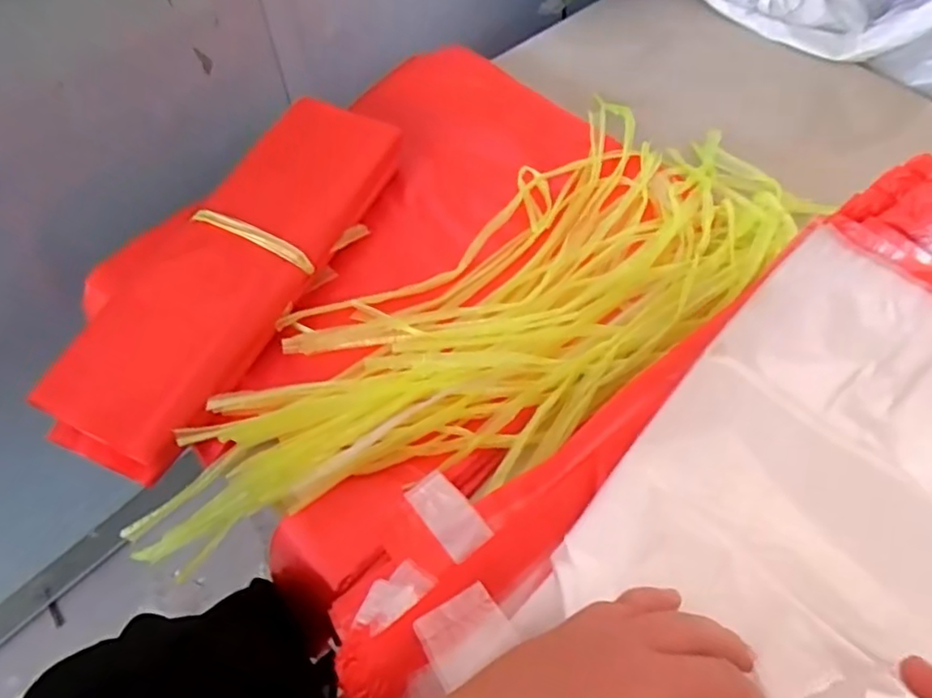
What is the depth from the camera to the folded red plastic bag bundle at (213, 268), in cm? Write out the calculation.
Edge pixels: (331, 104), (73, 452)
Real size parallel to the image plane ≈ 35.7 cm
Size in the image = sqrt((331 - 73)^2 + (452 - 104)^2) = 433 px
Focal length ≈ 630 px
Depth = focal length * real size / size in the image = 630 * 35.7 / 433 = 51.9 cm
